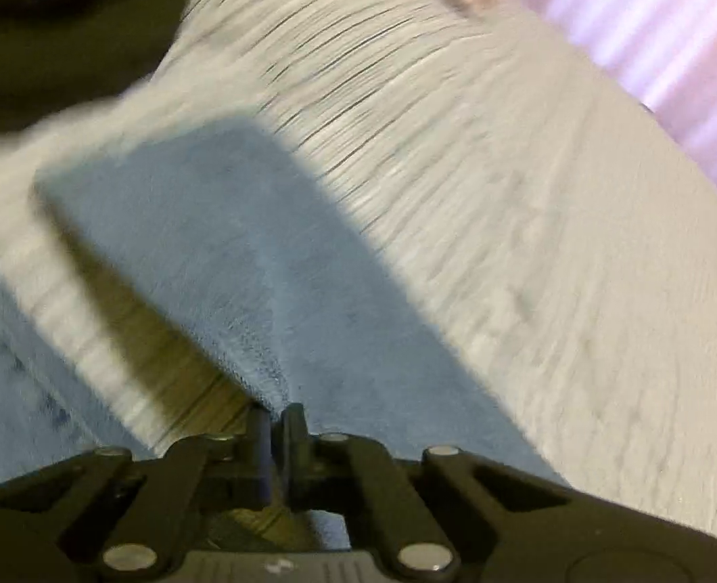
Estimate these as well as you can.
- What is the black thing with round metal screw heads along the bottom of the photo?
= A gripper
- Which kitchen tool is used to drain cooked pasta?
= A colander
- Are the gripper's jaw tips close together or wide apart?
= Close together
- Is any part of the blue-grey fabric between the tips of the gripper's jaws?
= Yes, an edge of the fabric is between the jaw tips.
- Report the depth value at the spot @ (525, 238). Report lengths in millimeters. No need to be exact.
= 387
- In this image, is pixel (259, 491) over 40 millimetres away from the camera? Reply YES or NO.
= YES.
